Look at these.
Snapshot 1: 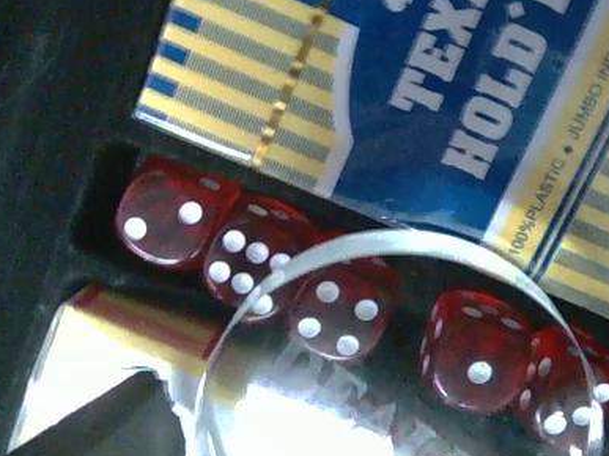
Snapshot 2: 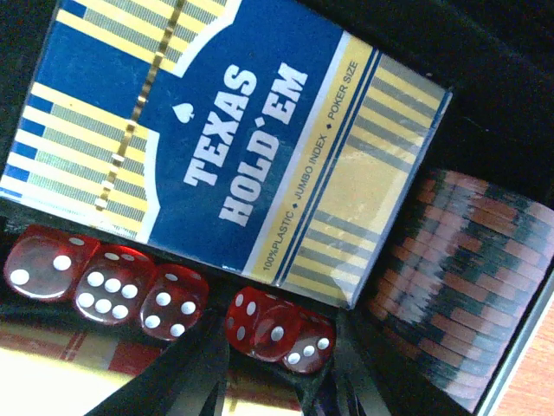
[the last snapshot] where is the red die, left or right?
left

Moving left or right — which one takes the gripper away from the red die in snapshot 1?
left

